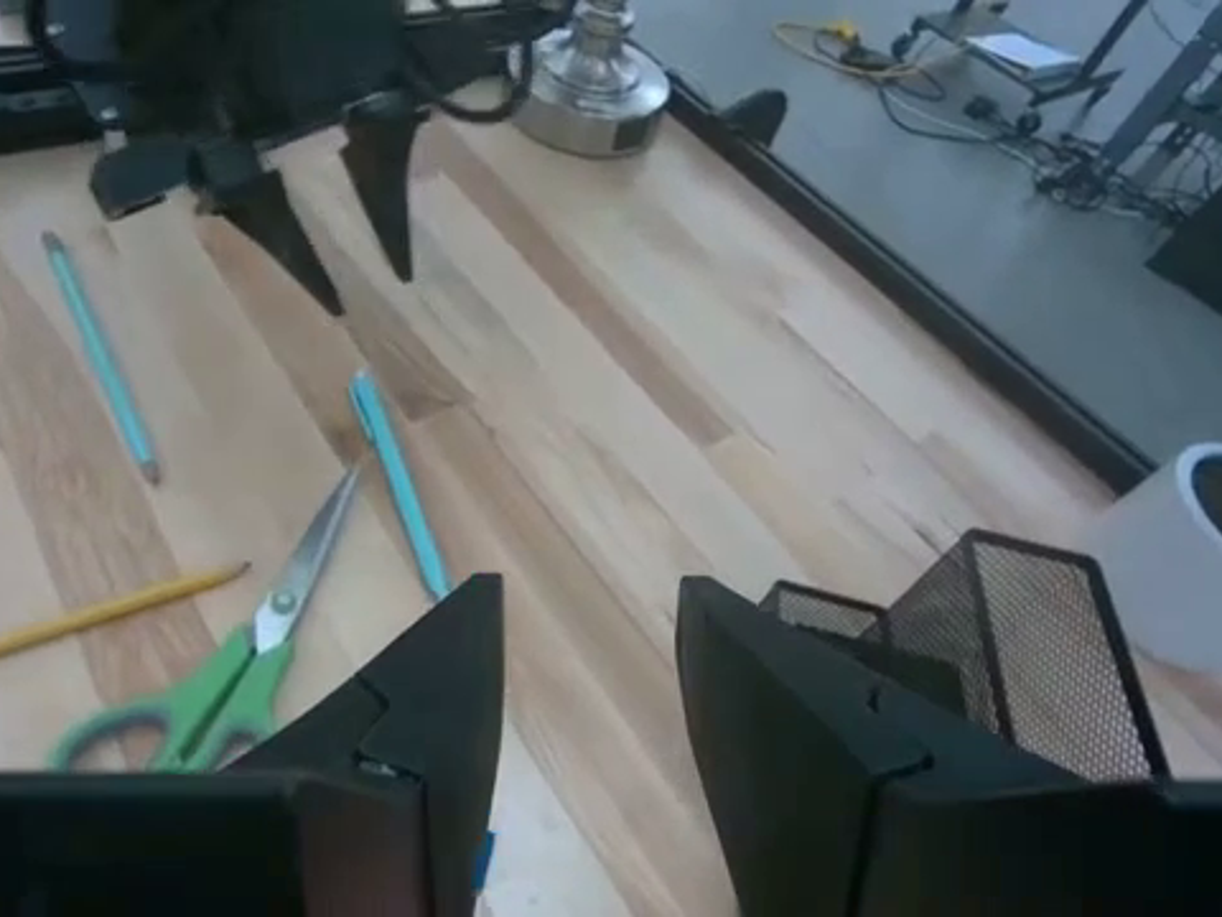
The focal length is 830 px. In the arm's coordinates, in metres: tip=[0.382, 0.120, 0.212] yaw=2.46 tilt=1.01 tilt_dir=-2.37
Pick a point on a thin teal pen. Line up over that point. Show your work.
Thin teal pen: pixel (95, 345)
Spot straight below the gripper: (420, 903)
Offset right in the image: about -0.182 m
Offset up in the image: about 0.245 m
Image right, in the arm's axes = (cos(yaw), sin(yaw)) = (cos(2.46), sin(2.46)) = (-0.777, 0.630)
Image up, in the arm's axes = (-sin(yaw), cos(yaw)) = (-0.630, -0.777)
Move = offset right * image right + offset up * image up = -0.182 * (-0.777, 0.630) + 0.245 * (-0.630, -0.777) = (-0.013, -0.305) m
Target = tip + move = (0.382, 0.120) + (-0.013, -0.305) = (0.369, -0.185) m
Length of the move = sqrt((-0.013)^2 + (-0.305)^2) = 0.305 m
Lined up already (within 0.02 m)? 0.305 >= 0.02, so no
